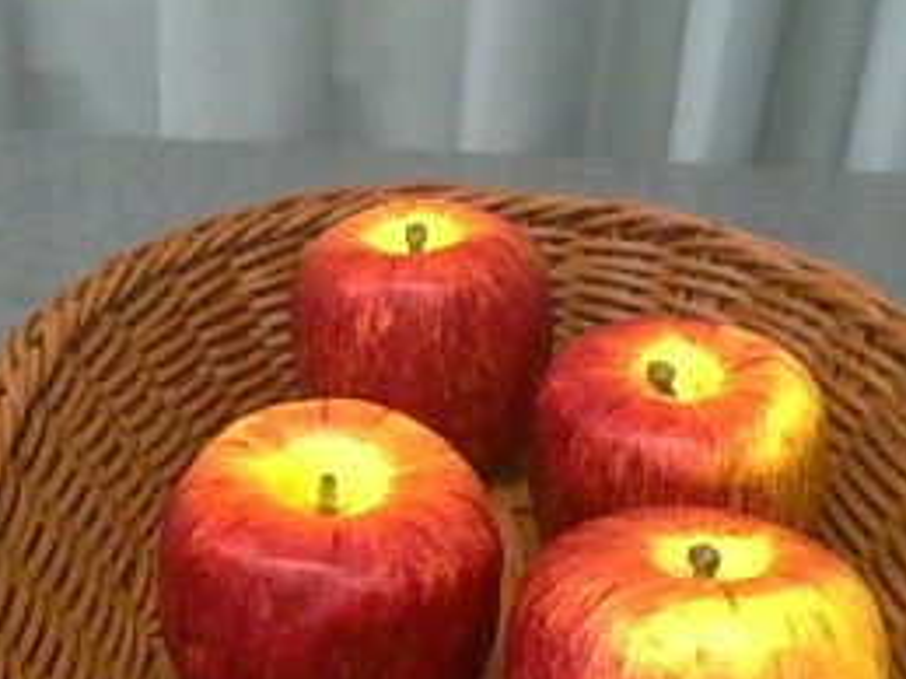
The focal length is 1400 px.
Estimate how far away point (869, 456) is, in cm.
34.6
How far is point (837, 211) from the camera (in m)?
0.608
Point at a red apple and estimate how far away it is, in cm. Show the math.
Location: (659, 407)
Edges: (531, 430), (822, 422)
Size in the image = sqrt((822 - 531)^2 + (430 - 422)^2) = 291 px
True size: about 6.4 cm
Distance from the camera = focal length * true size / size in the image = 1400 * 6.4 / 291 = 30.8 cm
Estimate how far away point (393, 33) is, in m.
0.676
